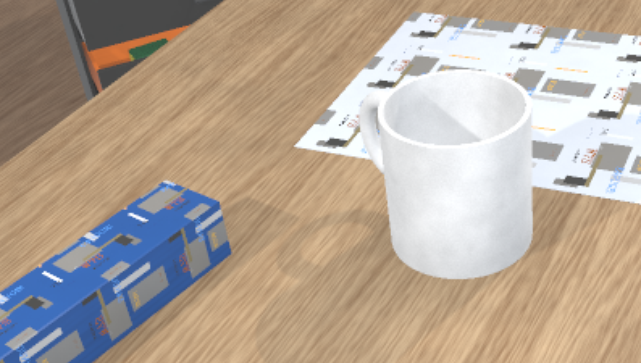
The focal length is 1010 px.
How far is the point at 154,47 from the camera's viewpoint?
7.832 ft

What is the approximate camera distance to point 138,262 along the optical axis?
0.534 metres

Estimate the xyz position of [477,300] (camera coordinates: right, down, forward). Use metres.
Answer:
(0.083, 0.063, 0.528)

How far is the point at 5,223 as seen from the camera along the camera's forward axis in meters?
0.648

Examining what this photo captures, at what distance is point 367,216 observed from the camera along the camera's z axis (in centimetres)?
60.4

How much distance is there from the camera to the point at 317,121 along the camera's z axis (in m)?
0.703

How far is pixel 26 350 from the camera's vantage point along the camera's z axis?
49.3 cm

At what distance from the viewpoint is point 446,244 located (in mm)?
533

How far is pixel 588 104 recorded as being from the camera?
67.8 centimetres

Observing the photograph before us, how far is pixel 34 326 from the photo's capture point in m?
0.499

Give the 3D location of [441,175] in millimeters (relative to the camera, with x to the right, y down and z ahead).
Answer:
(61, -3, 508)
